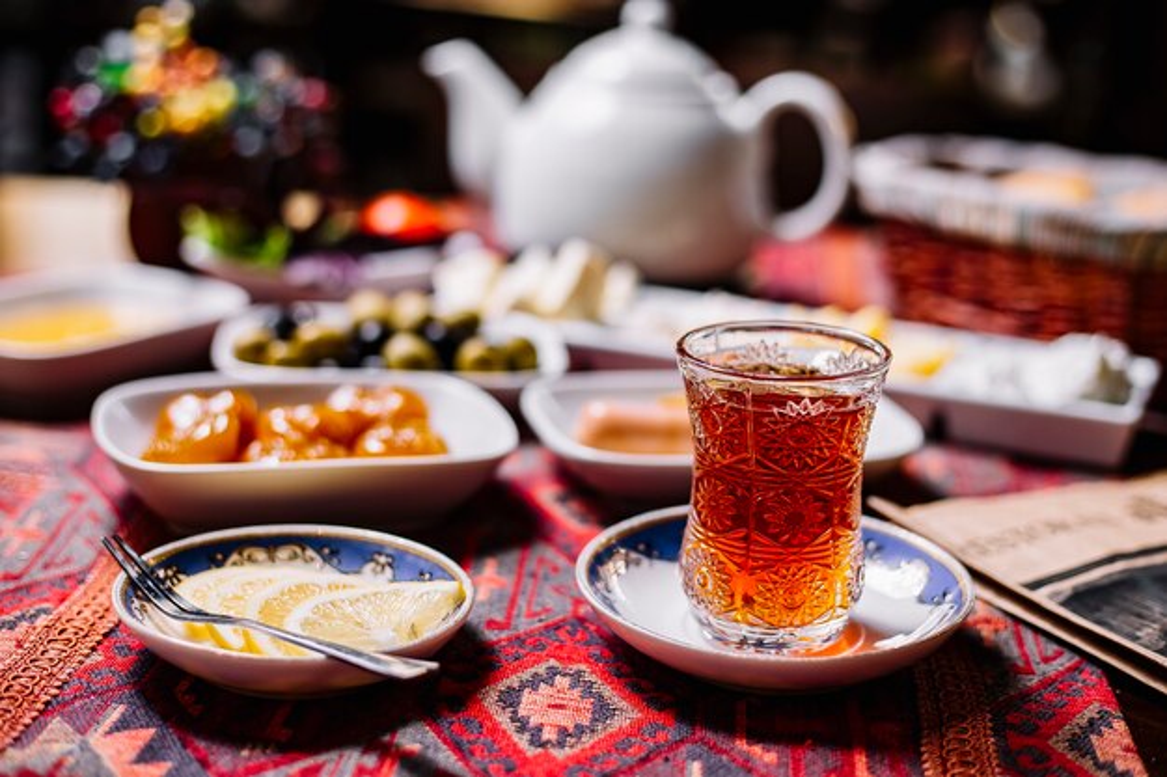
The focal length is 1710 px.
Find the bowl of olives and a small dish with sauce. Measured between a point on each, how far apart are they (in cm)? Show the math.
Bowl of olives: pixel (386, 341), depth ~ 70.5 cm
Small dish with sauce: pixel (659, 418), depth ~ 60.9 cm
Offset across the image ~ 11.2 cm
Depth offset = 70.5 - 60.9 = 9.6 cm
Distance = sqrt(offset across the image**2 + depth offset**2) = sqrt(11.2**2 + 9.6**2) = 14.8 cm
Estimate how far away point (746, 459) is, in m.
0.488
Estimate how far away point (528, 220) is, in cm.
86.7
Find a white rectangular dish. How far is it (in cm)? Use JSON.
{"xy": [918, 394], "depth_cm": 67.0}
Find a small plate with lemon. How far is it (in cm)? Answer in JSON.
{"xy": [299, 599], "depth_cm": 48.2}
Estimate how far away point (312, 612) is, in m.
0.475
